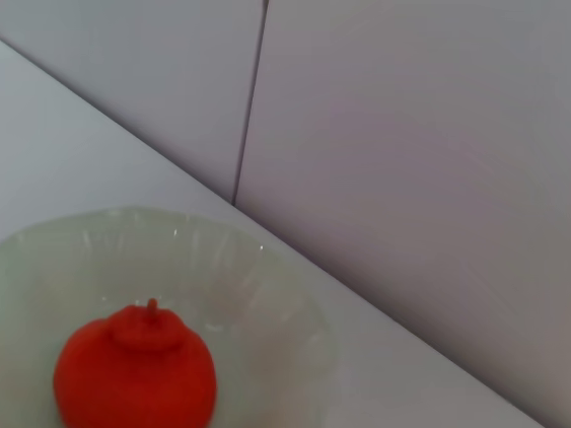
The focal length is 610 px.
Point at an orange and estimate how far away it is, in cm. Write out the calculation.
Pixel: (136, 380)
Opposite edges: (62, 418), (210, 354)
Apparent size = sqrt((210 - 62)^2 + (418 - 354)^2) = 161 px
True size: about 8.2 cm
Depth = focal length * true size / apparent size = 610 * 8.2 / 161 = 31.1 cm
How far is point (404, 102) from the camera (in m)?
0.396
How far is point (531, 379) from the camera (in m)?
0.413
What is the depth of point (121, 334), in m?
0.311
